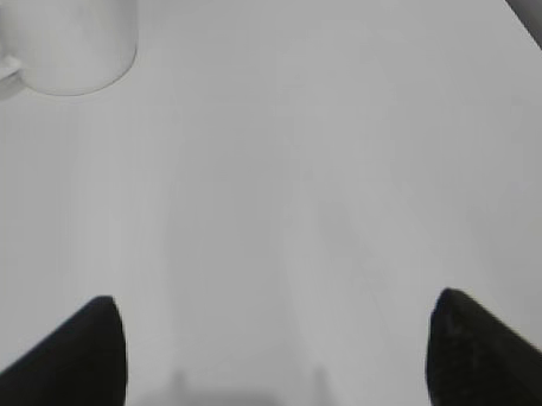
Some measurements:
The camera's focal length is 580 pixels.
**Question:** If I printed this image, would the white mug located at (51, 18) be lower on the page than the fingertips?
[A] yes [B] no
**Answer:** [B]

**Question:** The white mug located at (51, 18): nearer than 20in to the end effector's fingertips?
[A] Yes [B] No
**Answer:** [A]

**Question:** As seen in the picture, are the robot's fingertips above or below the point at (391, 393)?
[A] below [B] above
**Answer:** [B]

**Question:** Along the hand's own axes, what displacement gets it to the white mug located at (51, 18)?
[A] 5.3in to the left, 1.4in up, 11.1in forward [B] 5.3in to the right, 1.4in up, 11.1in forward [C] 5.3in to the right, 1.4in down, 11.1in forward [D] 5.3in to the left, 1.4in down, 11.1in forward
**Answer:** [A]

